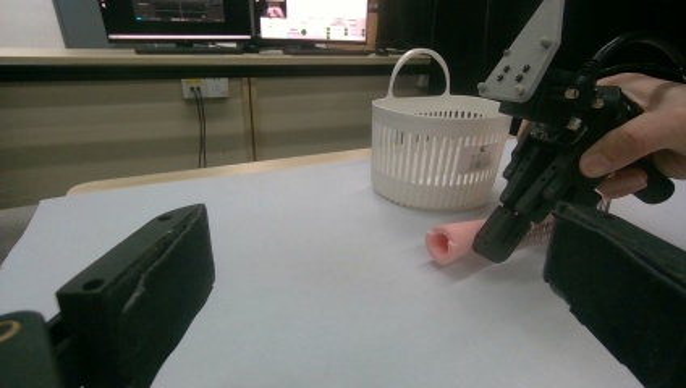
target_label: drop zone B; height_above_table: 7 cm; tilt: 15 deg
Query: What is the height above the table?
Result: 7 cm
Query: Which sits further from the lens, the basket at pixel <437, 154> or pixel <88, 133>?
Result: Pixel <88, 133>
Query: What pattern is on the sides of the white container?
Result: Its sides have rows of narrow vertical slots.
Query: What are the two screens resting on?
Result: The two screens are on a ledge at the back of the room.
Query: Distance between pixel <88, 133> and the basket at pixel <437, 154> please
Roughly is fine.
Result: 137 centimetres
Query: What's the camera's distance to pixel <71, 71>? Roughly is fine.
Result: 114 centimetres
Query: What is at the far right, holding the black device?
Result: It is a person's hand.
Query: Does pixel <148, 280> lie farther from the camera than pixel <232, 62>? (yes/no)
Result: No
